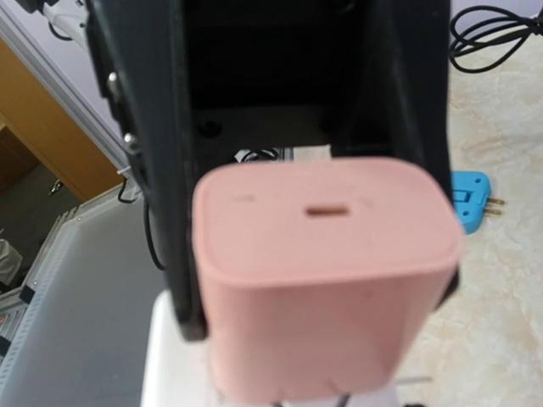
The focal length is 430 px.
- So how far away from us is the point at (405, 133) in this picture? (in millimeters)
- Around 84 millimeters
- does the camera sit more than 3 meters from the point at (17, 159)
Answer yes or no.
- Yes
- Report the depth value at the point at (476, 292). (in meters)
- Around 0.320 meters
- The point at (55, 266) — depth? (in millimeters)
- Around 781 millimeters
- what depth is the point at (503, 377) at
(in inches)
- Around 10.4 inches
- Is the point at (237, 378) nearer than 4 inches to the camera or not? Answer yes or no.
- Yes
